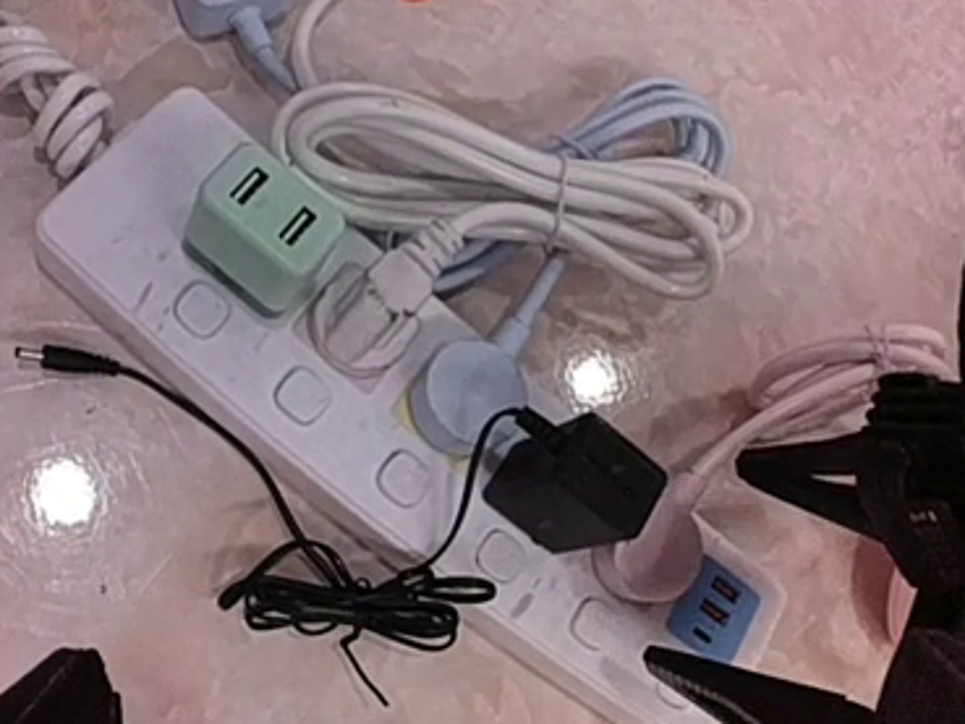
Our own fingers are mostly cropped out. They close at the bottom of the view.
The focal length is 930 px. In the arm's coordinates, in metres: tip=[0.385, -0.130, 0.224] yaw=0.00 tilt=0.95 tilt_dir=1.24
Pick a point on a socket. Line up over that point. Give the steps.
Socket: pixel (330, 432)
Where the gripper would land: (222, 656)
Offset right in the picture ≈ 0.028 m
Offset up in the picture ≈ 0.073 m
Picture right, in the arm's axes = (cos(yaw), sin(yaw)) = (cos(0.00), sin(0.00)) = (1.000, 0.000)
Picture up, in the arm's axes = (-sin(yaw), cos(yaw)) = (0.000, 1.000)
Move = offset right × picture right + offset up × picture up = 0.028 × (1.000, 0.000) + 0.073 × (0.000, 1.000) = (0.028, 0.073) m
Goal = tip + move = (0.385, -0.130) + (0.028, 0.073) = (0.413, -0.057) m
Distance to move = √(0.028² + 0.073²) = 0.078 m
Lined up to begin with (within 0.02 m)? 0.078 ≥ 0.02, so no
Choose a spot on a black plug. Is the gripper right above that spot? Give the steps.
Black plug: pixel (574, 484)
Where the gripper would land: (222, 656)
Offset right in the picture ≈ 0.087 m
Offset up in the picture ≈ 0.051 m
Picture right, in the arm's axes = (cos(yaw), sin(yaw)) = (cos(0.00), sin(0.00)) = (1.000, 0.000)
Picture up, in the arm's axes = (-sin(yaw), cos(yaw)) = (0.000, 1.000)
Move = offset right × picture right + offset up × picture up = 0.087 × (1.000, 0.000) + 0.051 × (0.000, 1.000) = (0.087, 0.051) m
Goal = tip + move = (0.385, -0.130) + (0.087, 0.051) = (0.472, -0.079) m
Distance to move = √(0.087² + 0.051²) = 0.101 m
Lined up (within 0.02 m)? 0.101 ≥ 0.02, so no
